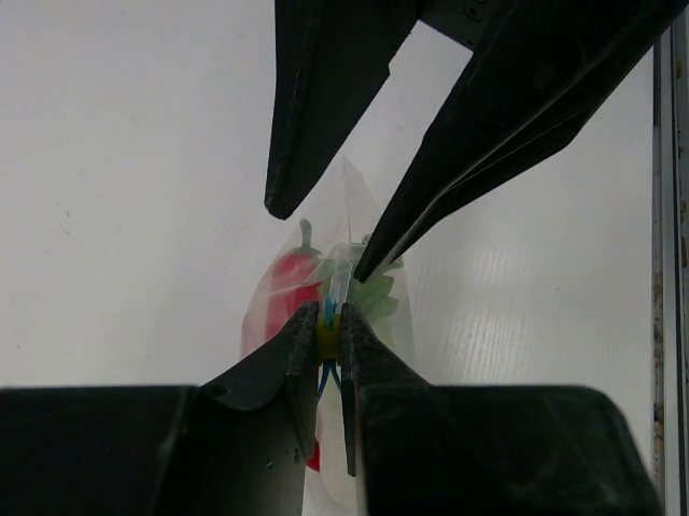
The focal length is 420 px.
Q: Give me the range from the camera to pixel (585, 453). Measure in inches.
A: roughly 1.2 in
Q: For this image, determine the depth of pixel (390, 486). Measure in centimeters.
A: roughly 3.0 cm
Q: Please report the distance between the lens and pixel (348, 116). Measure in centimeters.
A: roughly 12.9 cm
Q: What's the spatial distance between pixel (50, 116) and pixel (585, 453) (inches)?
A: roughly 19.6 in
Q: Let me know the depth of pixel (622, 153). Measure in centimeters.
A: roughly 39.9 cm
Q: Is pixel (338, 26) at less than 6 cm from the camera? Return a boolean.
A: false
